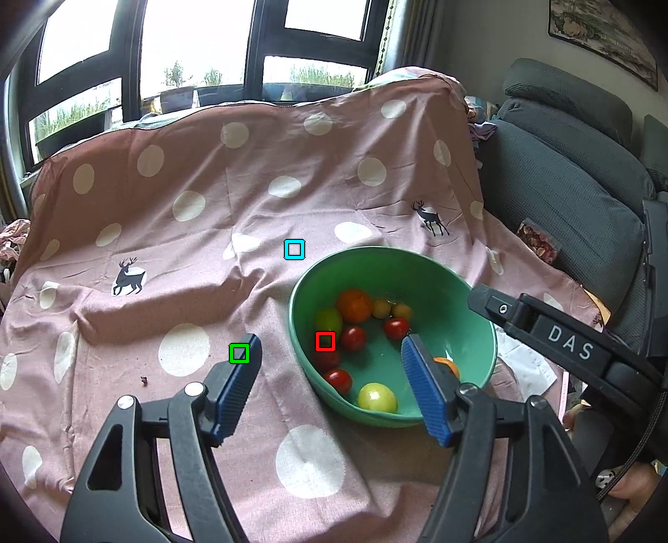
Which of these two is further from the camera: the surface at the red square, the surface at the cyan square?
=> Farther: the surface at the cyan square
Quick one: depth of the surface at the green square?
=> Estimated at 0.096 meters.
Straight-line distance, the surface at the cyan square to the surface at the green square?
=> I get 0.309 meters.
